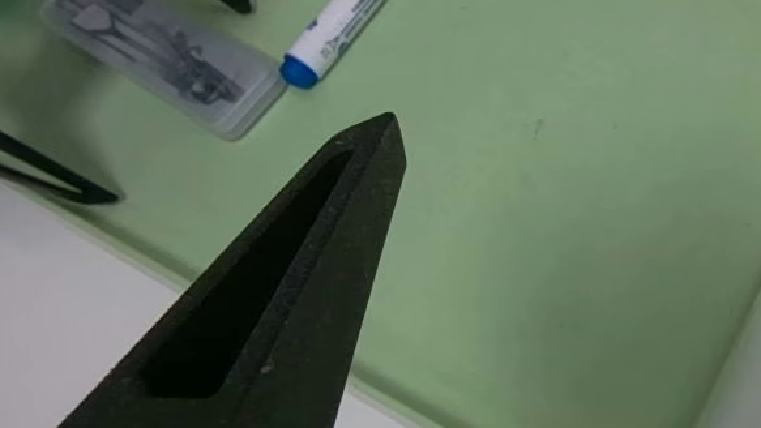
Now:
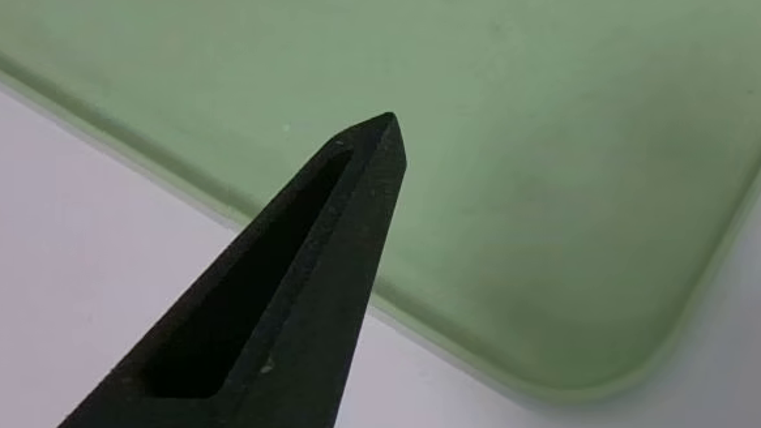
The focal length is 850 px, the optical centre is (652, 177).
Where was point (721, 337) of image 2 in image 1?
out of view
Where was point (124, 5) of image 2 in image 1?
[201, 165]
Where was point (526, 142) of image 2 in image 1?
[553, 276]
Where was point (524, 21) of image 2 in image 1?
[548, 168]
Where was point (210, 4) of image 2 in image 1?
[276, 162]
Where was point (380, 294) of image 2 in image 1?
[428, 415]
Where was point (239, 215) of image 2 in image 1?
hidden
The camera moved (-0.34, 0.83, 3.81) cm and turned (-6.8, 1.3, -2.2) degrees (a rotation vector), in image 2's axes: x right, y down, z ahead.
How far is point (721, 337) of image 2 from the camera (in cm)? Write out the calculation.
Match in image 1: out of view, so can't triangulate
Depth by eye ~ 23.1 cm
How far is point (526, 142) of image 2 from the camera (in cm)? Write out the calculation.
Match in image 1: (553, 276)
Lens distortion: small
With the camera's turn undone = (553, 276) rotated by (6.8, -1.3, 2.2) degrees = (532, 171)
Disparity in y = 171 - 142 = 29 px
Pixels from centre = 171 - 177 = -6 px
Depth = (focal length * move down - pixels from centre * move ahead) / disparity = (850 * 0.83 - (-6) * 3.81) / 29 = (705.5 - (-22.86)) / 29 = 728.36 / 29 = 25.1 cm
